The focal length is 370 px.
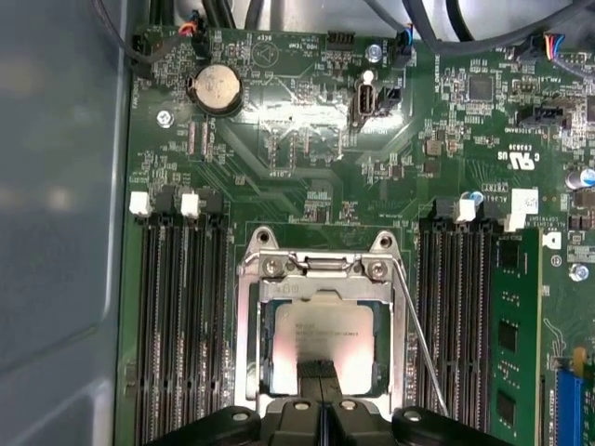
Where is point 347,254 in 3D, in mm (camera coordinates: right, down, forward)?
(23, 12, 164)

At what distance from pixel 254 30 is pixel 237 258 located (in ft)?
0.347

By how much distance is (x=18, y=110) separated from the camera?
100 millimetres

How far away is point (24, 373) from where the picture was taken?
107 mm

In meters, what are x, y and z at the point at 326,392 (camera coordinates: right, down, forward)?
(0.011, 0.056, 0.124)

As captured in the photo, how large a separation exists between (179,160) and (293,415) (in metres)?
0.117

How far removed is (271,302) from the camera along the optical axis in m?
0.162

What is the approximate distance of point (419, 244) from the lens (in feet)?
0.553

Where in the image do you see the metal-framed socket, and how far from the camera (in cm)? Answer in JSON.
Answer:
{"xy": [250, 324], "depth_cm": 16.4}

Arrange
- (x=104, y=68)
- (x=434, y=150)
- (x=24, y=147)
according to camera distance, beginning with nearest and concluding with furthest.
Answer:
1. (x=24, y=147)
2. (x=104, y=68)
3. (x=434, y=150)

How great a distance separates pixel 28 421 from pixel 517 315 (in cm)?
17.6

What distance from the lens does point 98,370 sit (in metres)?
0.151

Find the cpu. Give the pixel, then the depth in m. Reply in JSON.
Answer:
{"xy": [321, 324], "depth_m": 0.159}

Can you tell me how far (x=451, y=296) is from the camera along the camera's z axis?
16.6 cm

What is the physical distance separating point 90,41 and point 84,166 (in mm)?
47

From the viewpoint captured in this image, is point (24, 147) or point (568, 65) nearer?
point (24, 147)

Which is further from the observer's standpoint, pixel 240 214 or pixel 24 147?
pixel 240 214

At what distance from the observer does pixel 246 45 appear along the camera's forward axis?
16.9cm

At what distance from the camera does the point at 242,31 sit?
17.0cm
